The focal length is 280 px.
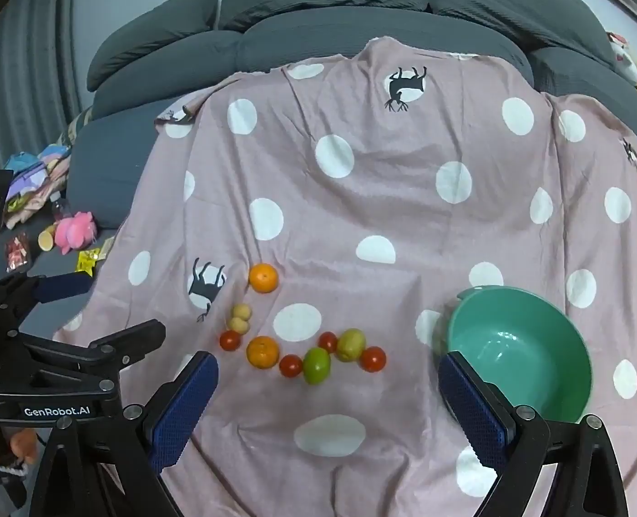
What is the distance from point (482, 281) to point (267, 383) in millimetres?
385

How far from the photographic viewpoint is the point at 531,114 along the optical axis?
33.0cm

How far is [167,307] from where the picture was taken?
15.68 inches

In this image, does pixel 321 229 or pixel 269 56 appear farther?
pixel 269 56

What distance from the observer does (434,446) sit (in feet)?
0.747

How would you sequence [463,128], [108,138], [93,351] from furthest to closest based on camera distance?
[108,138]
[463,128]
[93,351]

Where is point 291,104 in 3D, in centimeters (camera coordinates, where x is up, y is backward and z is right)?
(26.5, -42.8, -4.7)

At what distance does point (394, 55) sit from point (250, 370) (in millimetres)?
566

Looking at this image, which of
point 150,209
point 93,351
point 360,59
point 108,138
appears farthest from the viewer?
point 108,138

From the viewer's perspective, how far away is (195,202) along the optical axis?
1.484 feet

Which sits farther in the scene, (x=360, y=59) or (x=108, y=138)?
(x=108, y=138)

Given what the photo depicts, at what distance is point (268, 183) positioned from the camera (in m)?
0.469

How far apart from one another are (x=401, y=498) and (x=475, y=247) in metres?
0.417

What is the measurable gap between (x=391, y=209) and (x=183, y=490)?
0.493 metres

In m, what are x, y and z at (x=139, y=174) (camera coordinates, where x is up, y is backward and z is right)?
(0.200, -0.536, -0.418)

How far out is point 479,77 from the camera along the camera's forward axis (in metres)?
0.351

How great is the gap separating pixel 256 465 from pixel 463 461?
0.215 meters

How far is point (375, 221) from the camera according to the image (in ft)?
1.545

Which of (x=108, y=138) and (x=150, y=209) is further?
(x=108, y=138)

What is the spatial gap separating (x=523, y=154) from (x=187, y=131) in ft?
2.149

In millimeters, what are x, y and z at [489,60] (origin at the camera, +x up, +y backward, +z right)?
(372, -347, 307)

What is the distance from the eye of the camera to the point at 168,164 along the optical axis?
1.648 feet

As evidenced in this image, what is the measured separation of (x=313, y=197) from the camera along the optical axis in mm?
479
